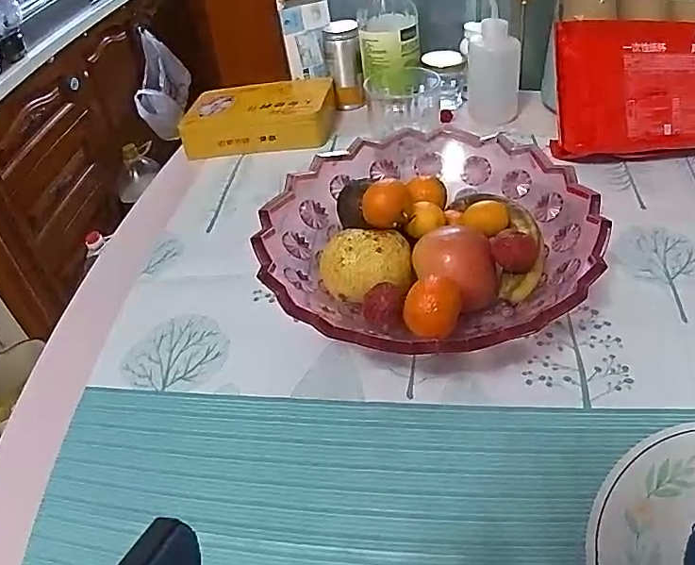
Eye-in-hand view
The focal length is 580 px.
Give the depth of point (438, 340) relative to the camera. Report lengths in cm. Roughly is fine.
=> I'd estimate 35 centimeters.
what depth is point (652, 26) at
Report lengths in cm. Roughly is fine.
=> About 52 centimeters.
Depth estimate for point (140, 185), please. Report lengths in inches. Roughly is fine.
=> I'd estimate 68 inches.
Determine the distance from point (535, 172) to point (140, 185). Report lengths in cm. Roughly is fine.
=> 150 centimeters or so.
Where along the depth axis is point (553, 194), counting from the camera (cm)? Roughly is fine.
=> Around 48 centimeters.
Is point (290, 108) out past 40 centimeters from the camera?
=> yes
